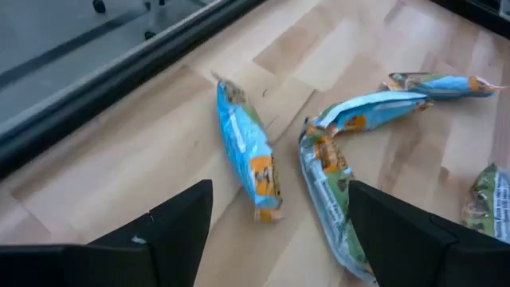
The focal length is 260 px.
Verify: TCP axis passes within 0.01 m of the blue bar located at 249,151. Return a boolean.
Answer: false
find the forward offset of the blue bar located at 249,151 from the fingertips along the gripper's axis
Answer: 8.3 cm
